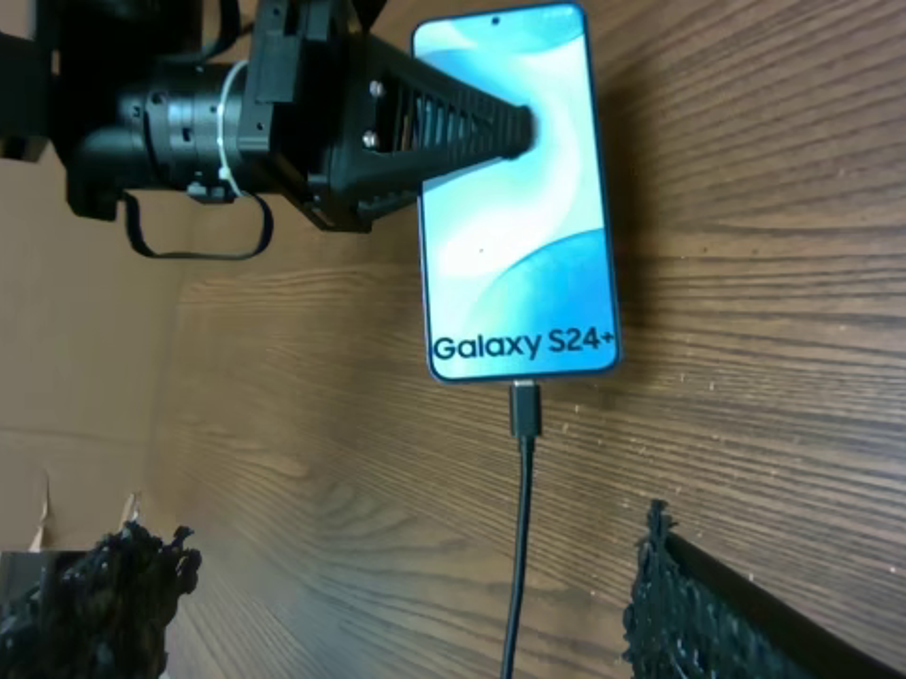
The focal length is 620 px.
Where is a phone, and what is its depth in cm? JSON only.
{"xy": [516, 215], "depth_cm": 24.5}
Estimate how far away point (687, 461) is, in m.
0.24
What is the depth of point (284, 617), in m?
0.47
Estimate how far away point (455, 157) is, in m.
0.24
